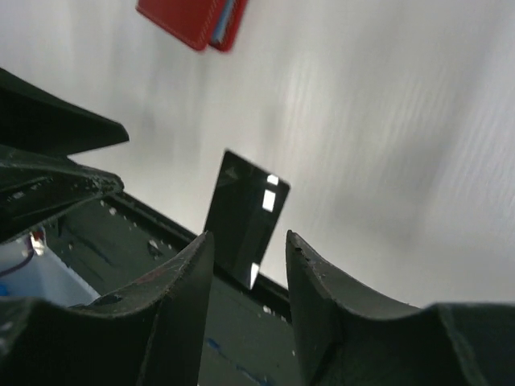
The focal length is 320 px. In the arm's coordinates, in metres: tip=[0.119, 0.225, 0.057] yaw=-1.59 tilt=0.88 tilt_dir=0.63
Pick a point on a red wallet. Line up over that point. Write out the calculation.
Red wallet: at (190, 20)
Going straight down, the gripper lands at: (298, 216)
Offset right in the image ≈ -0.063 m
Offset up in the image ≈ 0.112 m
Image right, in the arm's axes = (cos(yaw), sin(yaw)) = (cos(-1.59), sin(-1.59)) = (-0.019, -1.000)
Image up, in the arm's axes = (-sin(yaw), cos(yaw)) = (1.000, -0.019)
Move = offset right · image right + offset up · image up = -0.063 · (-0.019, -1.000) + 0.112 · (1.000, -0.019) = (0.113, 0.061) m
Goal = tip + move = (0.119, 0.225) + (0.113, 0.061) = (0.232, 0.286) m
Length of the move = √(0.113² + 0.061²) = 0.128 m
Already lined up (within 0.02 m)? 0.128 ≥ 0.02, so no
